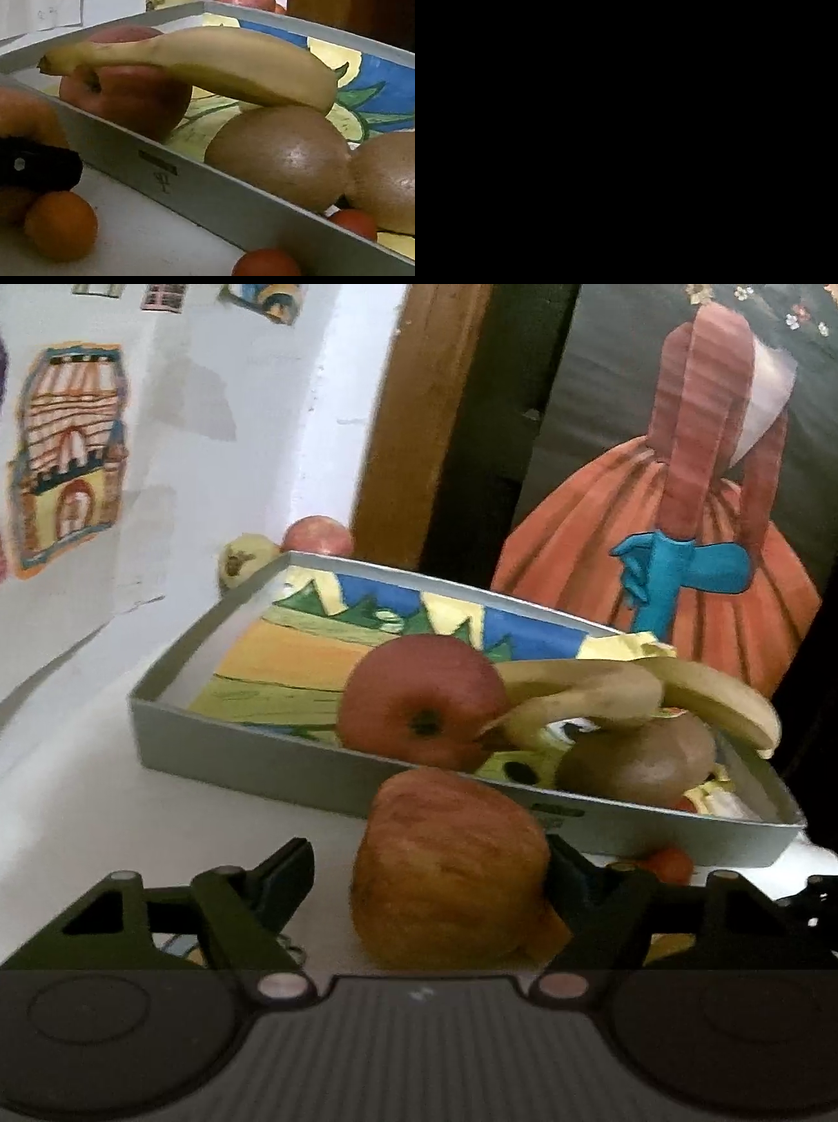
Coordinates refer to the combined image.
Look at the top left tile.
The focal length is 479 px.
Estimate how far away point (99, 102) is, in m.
0.239
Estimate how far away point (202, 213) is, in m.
0.207
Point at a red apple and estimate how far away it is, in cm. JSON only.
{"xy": [126, 93], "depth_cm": 23.3}
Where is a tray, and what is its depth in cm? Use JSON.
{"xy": [215, 208], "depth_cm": 19.8}
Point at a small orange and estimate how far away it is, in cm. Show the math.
Position in the image: (62, 227)
Opposite edges: (36, 200), (88, 253)
Size in pixels = √((88 - 36)² + (253 - 200)²) = 74 px
Physical size ≈ 3.1 cm
Depth = focal length · physical size / size in pixels = 479 · 3.1 / 74 = 20.1 cm
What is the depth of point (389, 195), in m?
0.180
